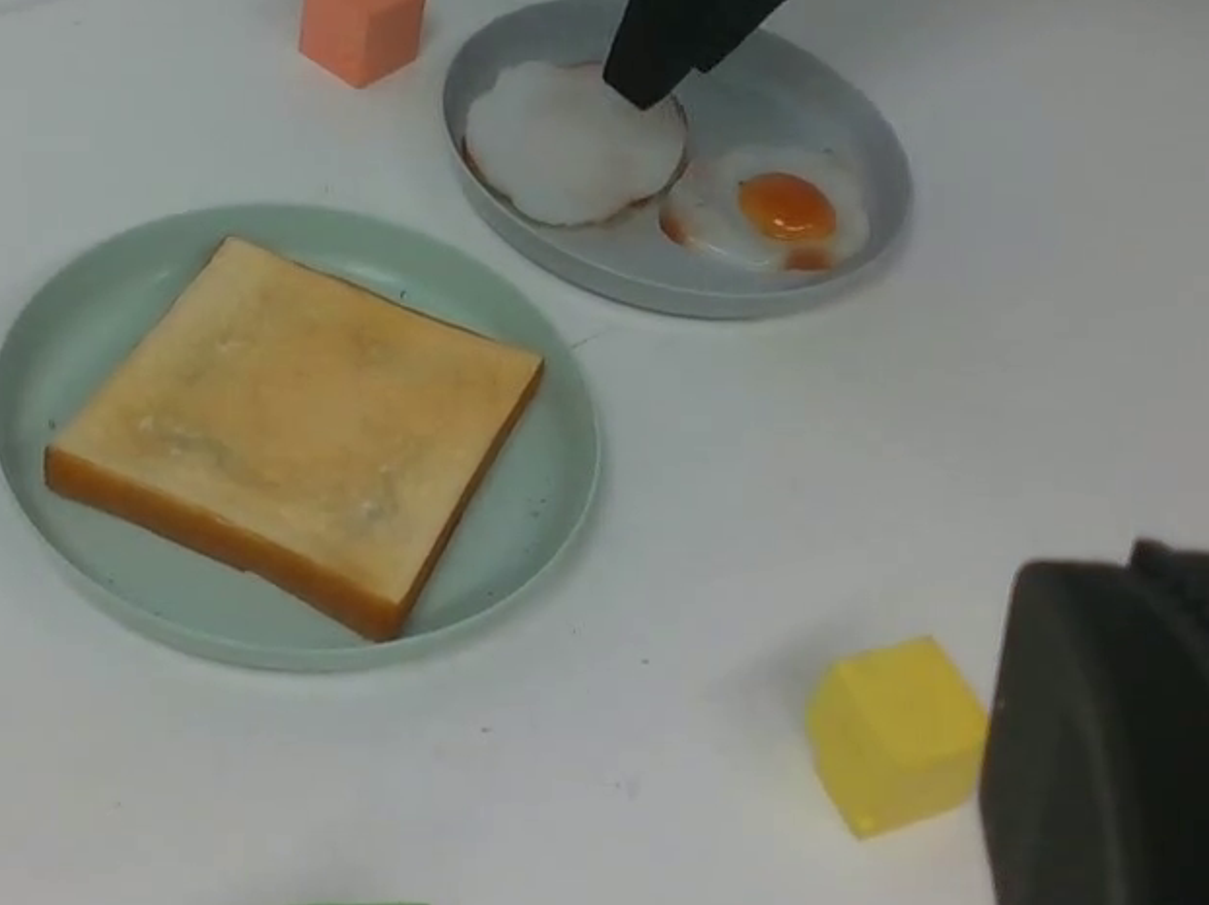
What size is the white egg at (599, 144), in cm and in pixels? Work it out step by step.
Actual size: about 9.0 cm
Endpoints: (463, 144), (685, 144)
Size in pixels = 685 - 463 = 222 px
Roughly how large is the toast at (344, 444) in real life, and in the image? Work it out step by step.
Actual size: about 11.7 cm
Endpoints: (135, 347), (466, 502)
Size in pixels = sqrt((466 - 135)^2 + (502 - 347)^2) = 365 px
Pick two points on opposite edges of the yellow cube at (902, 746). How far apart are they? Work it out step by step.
Actual size: about 4.8 cm
Endpoints: (869, 650), (927, 817)
Size in pixels = sqrt((927 - 869)^2 + (817 - 650)^2) = 177 px
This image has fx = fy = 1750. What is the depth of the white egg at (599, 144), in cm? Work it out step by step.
Distance = focal length * actual size / size in pixels = 1750 * 9.0 / 222 = 70.9 cm
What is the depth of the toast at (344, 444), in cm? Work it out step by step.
Distance = focal length * actual size / size in pixels = 1750 * 11.7 / 365 = 56.1 cm
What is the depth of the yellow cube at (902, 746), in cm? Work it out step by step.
Distance = focal length * actual size / size in pixels = 1750 * 4.8 / 177 = 47.5 cm
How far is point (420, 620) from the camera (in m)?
0.520
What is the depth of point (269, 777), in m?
0.474
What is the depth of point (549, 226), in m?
0.672
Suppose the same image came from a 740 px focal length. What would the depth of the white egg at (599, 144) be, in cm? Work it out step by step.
Distance = focal length * actual size / size in pixels = 740 * 9.0 / 222 = 30.0 cm
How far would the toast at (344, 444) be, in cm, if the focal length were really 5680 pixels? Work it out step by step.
Distance = focal length * actual size / size in pixels = 5680 * 11.7 / 365 = 182.1 cm
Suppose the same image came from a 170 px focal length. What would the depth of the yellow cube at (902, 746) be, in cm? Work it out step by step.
Distance = focal length * actual size / size in pixels = 170 * 4.8 / 177 = 4.6 cm
